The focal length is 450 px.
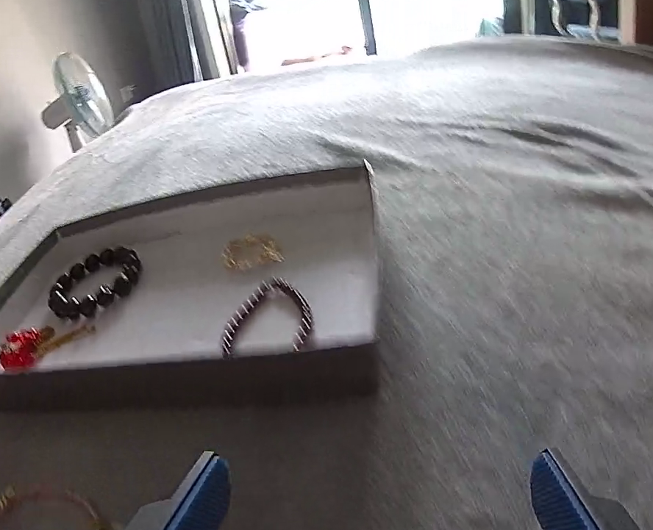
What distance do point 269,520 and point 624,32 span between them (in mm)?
1201

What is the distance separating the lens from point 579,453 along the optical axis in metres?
0.144

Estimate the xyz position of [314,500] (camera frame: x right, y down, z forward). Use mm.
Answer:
(-6, 88, 154)

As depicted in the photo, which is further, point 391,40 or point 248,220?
point 391,40

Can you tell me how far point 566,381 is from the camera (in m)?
0.174

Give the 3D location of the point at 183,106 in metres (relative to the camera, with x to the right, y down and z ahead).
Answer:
(-0.295, -0.330, 0.861)

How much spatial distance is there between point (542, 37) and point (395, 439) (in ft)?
3.222

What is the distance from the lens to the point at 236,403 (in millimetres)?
201

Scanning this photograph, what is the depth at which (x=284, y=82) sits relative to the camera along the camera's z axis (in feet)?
2.748

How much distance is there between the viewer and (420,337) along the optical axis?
215 mm

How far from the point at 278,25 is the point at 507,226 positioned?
113.67 inches

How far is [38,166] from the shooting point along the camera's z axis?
1.618 metres

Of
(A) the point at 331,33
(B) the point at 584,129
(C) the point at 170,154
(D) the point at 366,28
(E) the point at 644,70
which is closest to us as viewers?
(B) the point at 584,129

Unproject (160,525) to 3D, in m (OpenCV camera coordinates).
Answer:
(-0.035, 0.051, 0.076)

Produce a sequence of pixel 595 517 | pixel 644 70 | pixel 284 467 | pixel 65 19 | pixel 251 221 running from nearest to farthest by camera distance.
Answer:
pixel 595 517, pixel 284 467, pixel 251 221, pixel 644 70, pixel 65 19

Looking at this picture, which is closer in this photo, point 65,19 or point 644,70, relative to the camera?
point 644,70

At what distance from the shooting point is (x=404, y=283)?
0.830 ft

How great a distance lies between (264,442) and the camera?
0.596 feet

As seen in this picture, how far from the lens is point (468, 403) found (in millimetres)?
177

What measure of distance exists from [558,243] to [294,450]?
0.203 metres

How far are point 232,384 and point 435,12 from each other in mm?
2661

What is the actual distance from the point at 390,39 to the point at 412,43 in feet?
0.430

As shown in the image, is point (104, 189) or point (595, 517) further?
point (104, 189)
